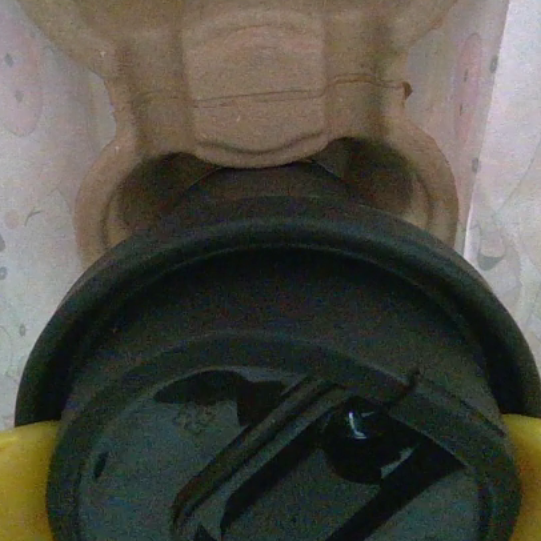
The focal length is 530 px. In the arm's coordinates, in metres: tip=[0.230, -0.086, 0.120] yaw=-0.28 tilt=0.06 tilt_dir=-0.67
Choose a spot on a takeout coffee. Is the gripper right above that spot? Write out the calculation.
Takeout coffee: at (279, 416)
Spot straight below the gripper: (267, 438)
Gap right in the image ≈ 0.001 m
Gap up in the image ≈ 0.018 m
Image right, in the arm's axes = (cos(yaw), sin(yaw)) = (cos(-0.28), sin(-0.28)) = (0.961, -0.276)
Image up, in the arm's axes = (-sin(yaw), cos(yaw)) = (0.276, 0.961)
Move = gap right · image right + gap up · image up = 0.001 · (0.961, -0.276) + 0.018 · (0.276, 0.961) = (0.006, 0.017) m
Goal = tip + move = (0.230, -0.086) + (0.006, 0.017) = (0.236, -0.069) m
Length of the move = √(0.006² + 0.017²) = 0.018 m
Lined up (within 0.02 m)? 0.018 < 0.02, so yes
